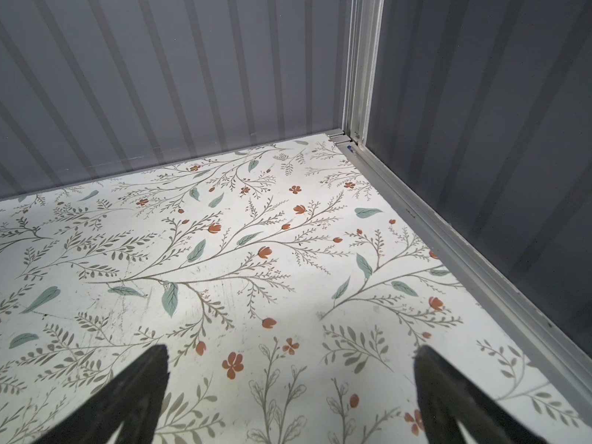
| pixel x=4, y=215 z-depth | 13.2 in |
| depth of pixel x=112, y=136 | 15.5 in |
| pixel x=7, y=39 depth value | 11.6 in |
